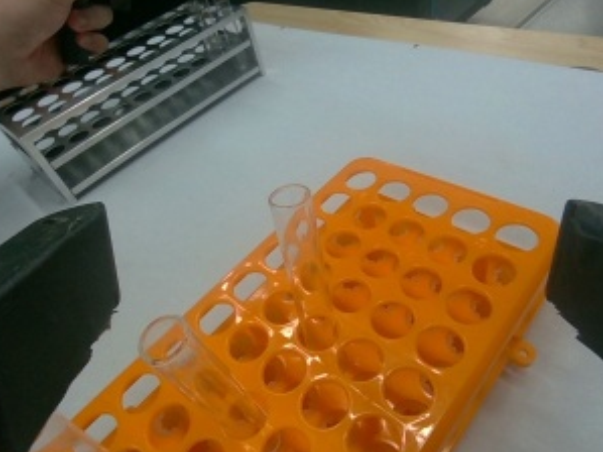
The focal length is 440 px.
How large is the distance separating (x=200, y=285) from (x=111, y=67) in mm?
237

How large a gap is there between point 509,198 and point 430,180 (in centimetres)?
7.8

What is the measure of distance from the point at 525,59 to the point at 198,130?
12.95 inches

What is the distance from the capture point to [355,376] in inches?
6.92

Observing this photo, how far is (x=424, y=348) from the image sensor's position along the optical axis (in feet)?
0.580

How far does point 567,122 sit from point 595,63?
0.131 metres

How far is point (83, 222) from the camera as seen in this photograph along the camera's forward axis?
0.250 feet

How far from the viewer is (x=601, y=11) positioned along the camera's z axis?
1.802 m

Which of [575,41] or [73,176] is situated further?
[575,41]

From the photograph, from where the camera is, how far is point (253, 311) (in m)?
0.203

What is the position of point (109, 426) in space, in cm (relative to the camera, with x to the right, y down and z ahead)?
(-9.0, 9.4, 20.6)

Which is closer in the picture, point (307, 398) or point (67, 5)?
point (307, 398)

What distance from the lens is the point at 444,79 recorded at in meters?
0.397

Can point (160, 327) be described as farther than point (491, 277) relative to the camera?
No

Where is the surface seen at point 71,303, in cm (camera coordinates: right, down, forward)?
(-3.8, 1.3, 7.2)

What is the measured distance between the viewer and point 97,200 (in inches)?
14.96

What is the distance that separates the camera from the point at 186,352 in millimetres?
119

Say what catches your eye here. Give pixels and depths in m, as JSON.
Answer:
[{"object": "orange rack", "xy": [438, 281], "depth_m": 0.196}, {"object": "metal rack", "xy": [124, 89], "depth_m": 0.398}]
